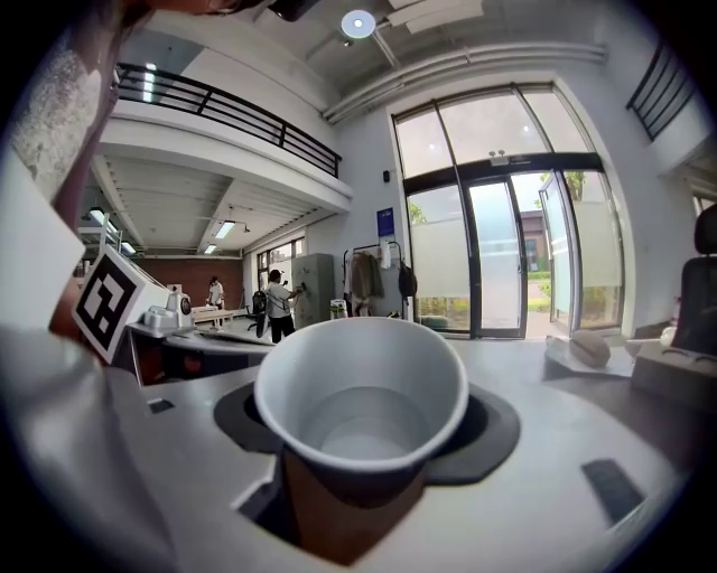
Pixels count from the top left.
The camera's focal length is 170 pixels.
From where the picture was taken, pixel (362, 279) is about 96 in away.
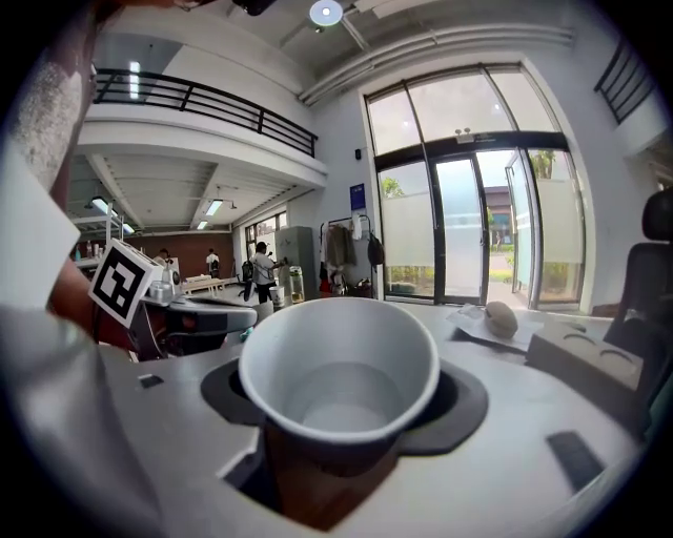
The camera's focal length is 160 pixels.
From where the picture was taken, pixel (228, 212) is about 191 in away.
